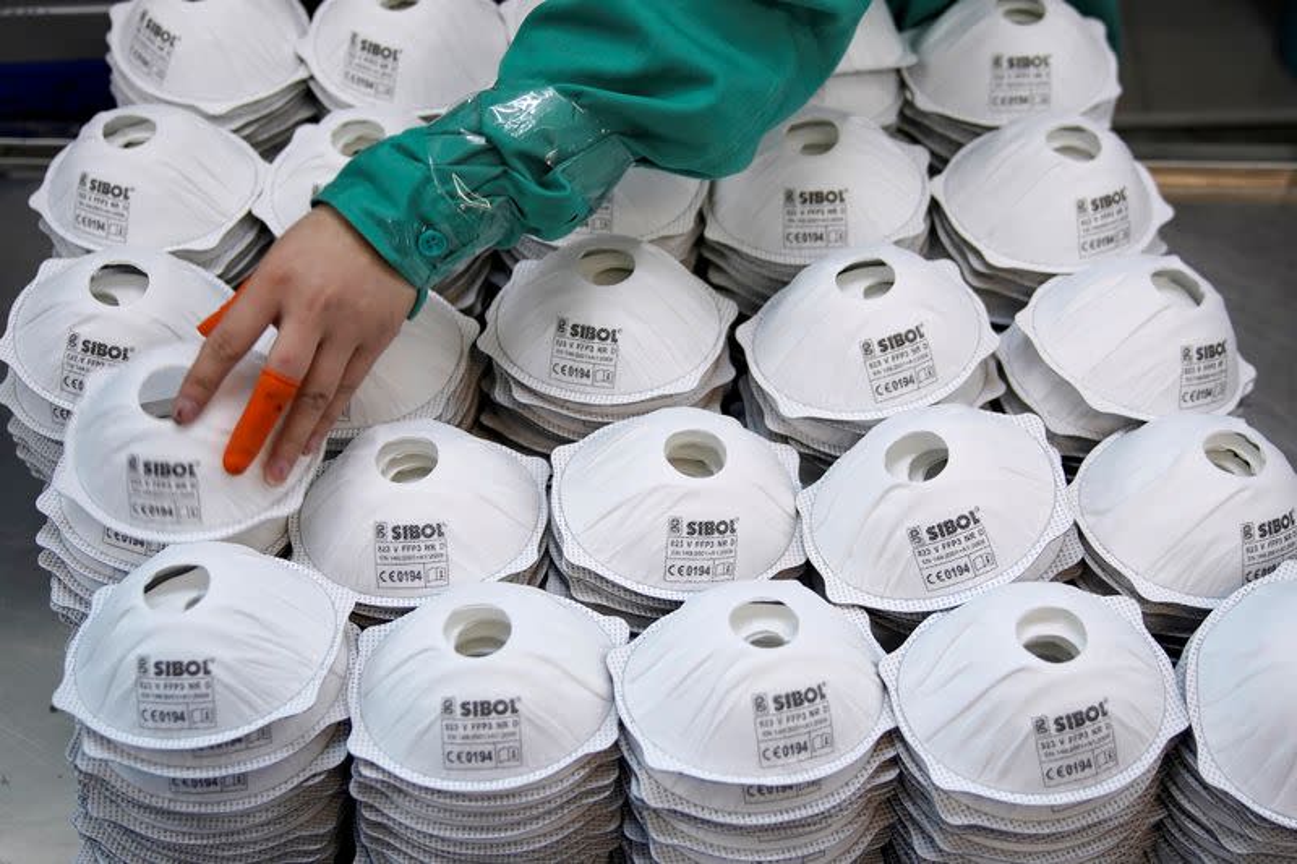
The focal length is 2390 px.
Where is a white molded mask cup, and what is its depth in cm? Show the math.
Location: (1036, 697)
Opposite edges: (887, 688), (1182, 704)
Apparent span = √((1182 - 887)² + (704 - 688)²) = 295 px
True span ≈ 13.5 cm
Depth = focal length · true span / apparent span = 2390 · 13.5 / 295 = 109.4 cm
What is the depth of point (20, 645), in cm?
130.3
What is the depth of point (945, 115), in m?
1.442
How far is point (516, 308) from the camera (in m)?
1.283
